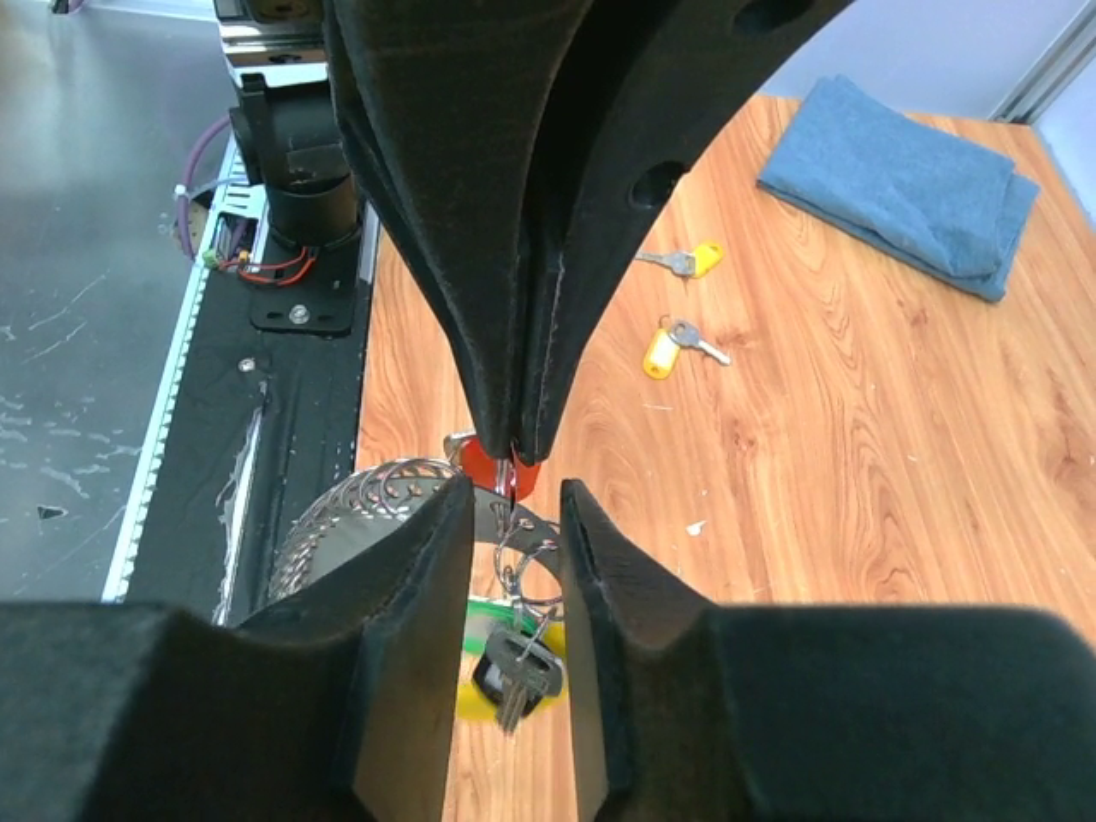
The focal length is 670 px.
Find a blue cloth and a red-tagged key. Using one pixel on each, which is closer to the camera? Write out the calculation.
Blue cloth: pixel (937, 201), depth ≈ 63.3 cm
Red-tagged key: pixel (470, 458), depth ≈ 16.0 cm
Depths: 16.0 < 63.3
Closer: red-tagged key
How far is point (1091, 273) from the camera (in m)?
0.645
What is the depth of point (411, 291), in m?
0.509
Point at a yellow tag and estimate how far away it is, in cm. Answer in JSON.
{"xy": [663, 351], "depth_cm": 51.5}
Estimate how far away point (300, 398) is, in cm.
45.1
